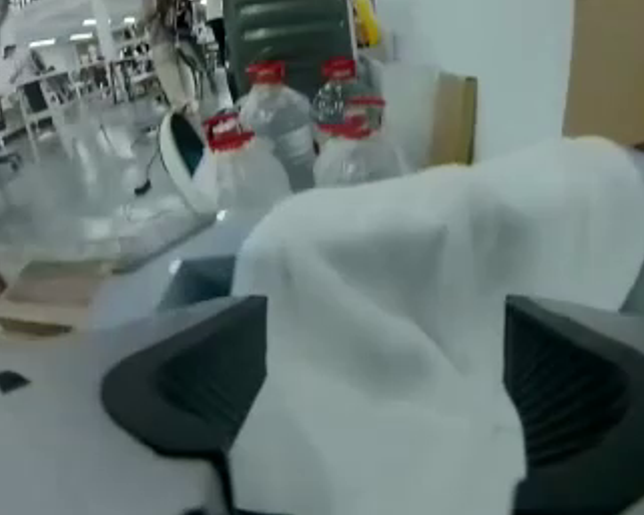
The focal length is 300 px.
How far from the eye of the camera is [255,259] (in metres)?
0.185

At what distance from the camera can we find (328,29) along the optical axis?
0.875 metres

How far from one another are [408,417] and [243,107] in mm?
989

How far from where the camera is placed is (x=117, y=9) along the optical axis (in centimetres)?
409.2

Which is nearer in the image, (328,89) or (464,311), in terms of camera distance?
(464,311)

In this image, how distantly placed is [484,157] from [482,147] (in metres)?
0.029

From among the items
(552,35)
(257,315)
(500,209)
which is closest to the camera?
(257,315)

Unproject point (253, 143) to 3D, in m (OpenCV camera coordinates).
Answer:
(-0.182, -0.280, 0.735)

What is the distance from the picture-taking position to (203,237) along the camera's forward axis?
0.680 ft

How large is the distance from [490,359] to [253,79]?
0.994 metres

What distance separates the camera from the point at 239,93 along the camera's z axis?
1031 mm

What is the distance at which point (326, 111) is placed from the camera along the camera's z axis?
35.23 inches

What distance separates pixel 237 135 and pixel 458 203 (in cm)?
65.9

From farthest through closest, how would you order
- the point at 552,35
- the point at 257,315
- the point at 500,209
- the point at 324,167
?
the point at 324,167, the point at 552,35, the point at 500,209, the point at 257,315

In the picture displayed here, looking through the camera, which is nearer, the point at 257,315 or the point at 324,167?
the point at 257,315

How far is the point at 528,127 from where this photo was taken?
476 millimetres

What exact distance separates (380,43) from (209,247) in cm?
187.2

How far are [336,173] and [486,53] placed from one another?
0.480 meters

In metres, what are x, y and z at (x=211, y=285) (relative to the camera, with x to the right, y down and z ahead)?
(-0.071, 0.020, 0.202)

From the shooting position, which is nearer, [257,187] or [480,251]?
[480,251]

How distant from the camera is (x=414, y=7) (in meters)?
0.871

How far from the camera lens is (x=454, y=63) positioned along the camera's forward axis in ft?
2.320

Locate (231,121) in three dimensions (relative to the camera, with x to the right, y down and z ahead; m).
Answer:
(-0.254, -0.348, 0.750)
